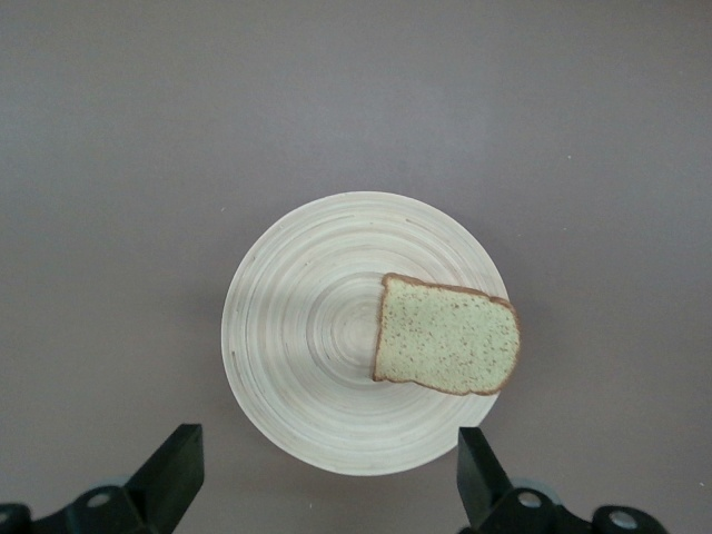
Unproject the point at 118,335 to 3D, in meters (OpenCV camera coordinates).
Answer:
(-0.272, 0.072, 0.483)

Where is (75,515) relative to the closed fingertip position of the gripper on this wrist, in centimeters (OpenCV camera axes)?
(-5.5, -0.7, -6.7)

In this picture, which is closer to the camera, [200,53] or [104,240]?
[200,53]

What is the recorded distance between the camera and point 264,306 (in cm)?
45.4

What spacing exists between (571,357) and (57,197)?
59.2cm

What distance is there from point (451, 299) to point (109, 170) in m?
0.38

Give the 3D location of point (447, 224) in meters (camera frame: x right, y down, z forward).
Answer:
(0.088, -0.047, 0.428)

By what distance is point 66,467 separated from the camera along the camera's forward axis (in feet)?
1.66

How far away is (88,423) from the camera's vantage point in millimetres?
498

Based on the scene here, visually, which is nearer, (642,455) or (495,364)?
(495,364)

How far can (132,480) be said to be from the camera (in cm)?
11.5

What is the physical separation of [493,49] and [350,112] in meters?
0.16

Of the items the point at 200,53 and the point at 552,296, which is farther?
the point at 552,296

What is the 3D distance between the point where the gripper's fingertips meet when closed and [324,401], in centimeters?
32.5

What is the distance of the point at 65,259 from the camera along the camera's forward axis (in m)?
0.47

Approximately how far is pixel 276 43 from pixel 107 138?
0.20 metres

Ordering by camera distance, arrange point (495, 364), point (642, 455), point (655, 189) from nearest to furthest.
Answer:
point (495, 364) < point (655, 189) < point (642, 455)

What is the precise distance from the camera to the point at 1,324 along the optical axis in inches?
18.97

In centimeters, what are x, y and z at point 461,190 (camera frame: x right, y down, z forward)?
(10.9, -8.7, 46.0)

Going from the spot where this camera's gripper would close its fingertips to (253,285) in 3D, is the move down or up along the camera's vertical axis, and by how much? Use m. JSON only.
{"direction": "up", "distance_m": 0.049}

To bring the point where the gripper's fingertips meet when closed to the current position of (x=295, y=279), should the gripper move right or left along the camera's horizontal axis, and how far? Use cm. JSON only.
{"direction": "left", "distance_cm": 5.7}

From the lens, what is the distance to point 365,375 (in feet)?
1.57

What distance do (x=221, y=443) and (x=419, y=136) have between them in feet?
1.36

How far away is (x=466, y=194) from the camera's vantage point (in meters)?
0.46

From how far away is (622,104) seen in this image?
443 millimetres

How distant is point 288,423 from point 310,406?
2.9 centimetres

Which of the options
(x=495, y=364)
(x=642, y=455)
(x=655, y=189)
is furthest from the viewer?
(x=642, y=455)
